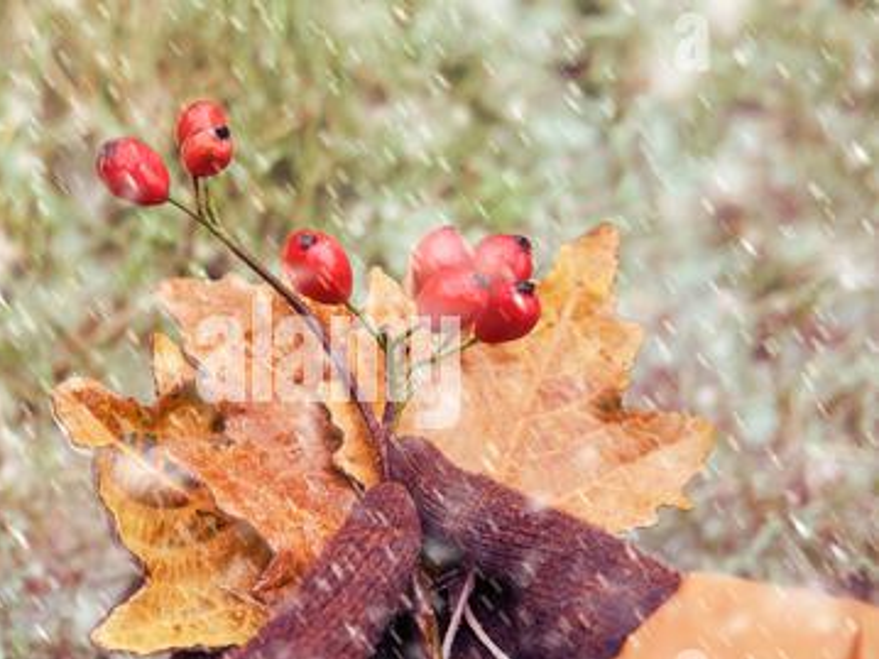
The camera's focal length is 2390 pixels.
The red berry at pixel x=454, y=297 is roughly 1.5cm across.
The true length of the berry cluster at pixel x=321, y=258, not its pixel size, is 11.1cm.
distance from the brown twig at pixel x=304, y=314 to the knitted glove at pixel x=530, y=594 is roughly 8.7cm
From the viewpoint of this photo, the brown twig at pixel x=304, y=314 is 57.5cm away.
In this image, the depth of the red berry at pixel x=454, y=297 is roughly 56.0cm.
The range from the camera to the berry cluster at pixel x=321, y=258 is 56.1cm.
